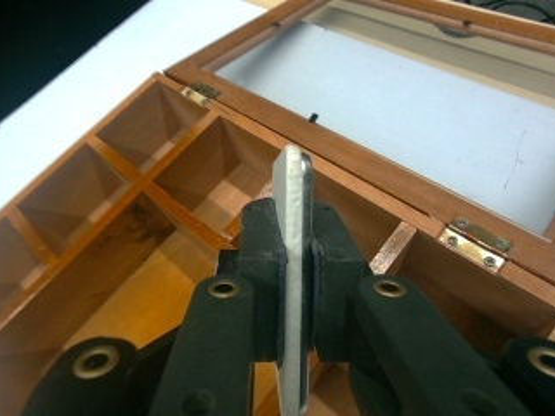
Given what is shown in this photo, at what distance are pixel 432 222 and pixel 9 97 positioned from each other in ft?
1.36

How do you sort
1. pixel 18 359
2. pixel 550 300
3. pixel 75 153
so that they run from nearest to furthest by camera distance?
pixel 550 300, pixel 18 359, pixel 75 153

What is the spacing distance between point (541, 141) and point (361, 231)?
0.405 feet

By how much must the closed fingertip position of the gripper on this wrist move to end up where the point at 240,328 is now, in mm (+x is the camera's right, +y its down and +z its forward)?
(-7, 13, -52)

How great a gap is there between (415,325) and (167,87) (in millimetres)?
226

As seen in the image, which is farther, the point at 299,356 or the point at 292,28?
the point at 292,28

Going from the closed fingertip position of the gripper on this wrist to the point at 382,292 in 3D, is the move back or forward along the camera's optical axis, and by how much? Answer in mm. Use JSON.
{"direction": "back", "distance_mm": 41}

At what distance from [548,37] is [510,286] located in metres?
0.20

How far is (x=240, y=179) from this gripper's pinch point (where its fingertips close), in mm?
145

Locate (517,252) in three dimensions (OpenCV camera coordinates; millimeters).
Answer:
(94, 17, 154)

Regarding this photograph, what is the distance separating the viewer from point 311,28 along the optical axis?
0.31m

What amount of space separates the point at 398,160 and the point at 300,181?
16.7 centimetres

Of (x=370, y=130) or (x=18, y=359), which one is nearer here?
(x=18, y=359)

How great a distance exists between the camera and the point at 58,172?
0.742ft

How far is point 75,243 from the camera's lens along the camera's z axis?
193mm

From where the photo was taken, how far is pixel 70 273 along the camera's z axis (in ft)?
0.64

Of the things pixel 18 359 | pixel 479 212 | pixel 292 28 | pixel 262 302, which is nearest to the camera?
pixel 262 302

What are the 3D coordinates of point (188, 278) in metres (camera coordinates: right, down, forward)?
(-0.054, 0.043, 0.226)

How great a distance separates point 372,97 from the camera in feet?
0.87

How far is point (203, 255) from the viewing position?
9.09 inches

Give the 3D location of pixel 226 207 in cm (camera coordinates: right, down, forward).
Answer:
(-3.4, -0.1, 24.5)

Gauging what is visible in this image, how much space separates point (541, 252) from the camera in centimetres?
15.4

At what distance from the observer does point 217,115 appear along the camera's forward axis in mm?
218

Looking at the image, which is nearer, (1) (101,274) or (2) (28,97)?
(1) (101,274)

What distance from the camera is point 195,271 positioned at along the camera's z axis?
22.7cm

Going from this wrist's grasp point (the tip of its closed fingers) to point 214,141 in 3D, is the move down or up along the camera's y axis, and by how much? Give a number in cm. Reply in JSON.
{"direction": "up", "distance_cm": 4.7}

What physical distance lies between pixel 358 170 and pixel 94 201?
18.4cm
